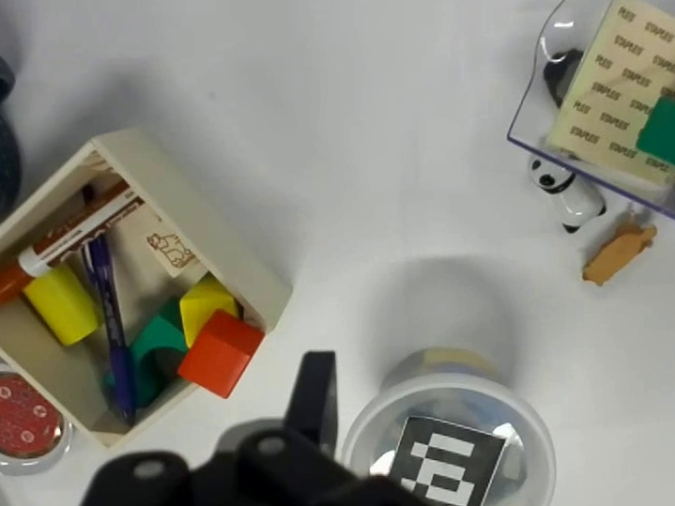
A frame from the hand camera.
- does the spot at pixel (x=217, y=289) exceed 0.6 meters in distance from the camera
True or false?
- false
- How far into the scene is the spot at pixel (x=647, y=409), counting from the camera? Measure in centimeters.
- Looks like 43.8 centimeters.
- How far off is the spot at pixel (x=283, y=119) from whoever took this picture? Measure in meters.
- It's 0.404 meters away.
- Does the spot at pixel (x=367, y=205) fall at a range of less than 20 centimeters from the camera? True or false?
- false
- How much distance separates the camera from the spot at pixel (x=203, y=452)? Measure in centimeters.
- 49.2 centimeters, roughly.
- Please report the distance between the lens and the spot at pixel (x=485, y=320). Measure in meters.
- I'd say 0.431 meters.
